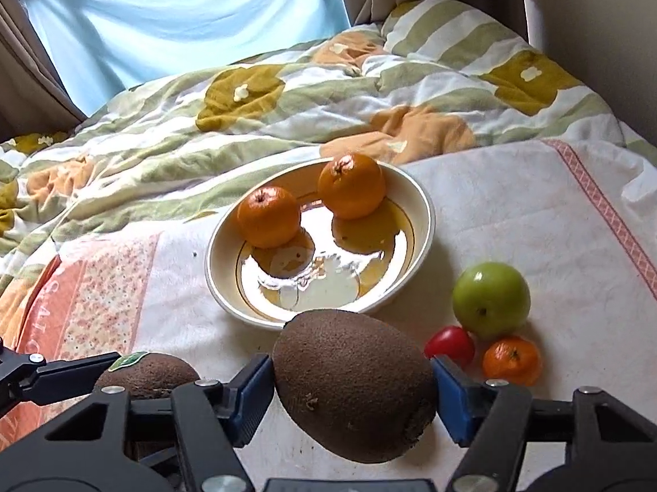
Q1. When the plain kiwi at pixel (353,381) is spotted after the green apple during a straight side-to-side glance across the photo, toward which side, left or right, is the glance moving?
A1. Left.

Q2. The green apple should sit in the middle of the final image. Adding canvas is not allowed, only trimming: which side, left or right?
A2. Left.

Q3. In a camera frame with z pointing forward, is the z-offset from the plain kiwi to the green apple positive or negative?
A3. Positive.

